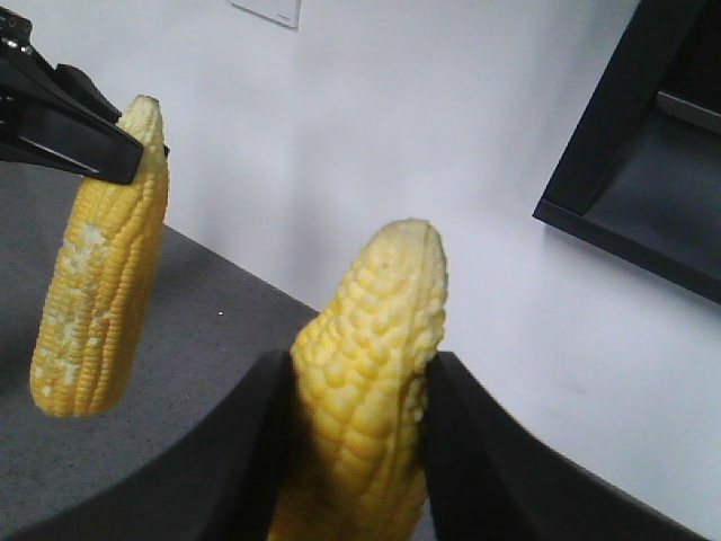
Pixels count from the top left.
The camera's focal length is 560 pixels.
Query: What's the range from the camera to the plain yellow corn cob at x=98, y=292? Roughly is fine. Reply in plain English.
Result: From the lens, the plain yellow corn cob at x=98, y=292 is about 29 cm away.
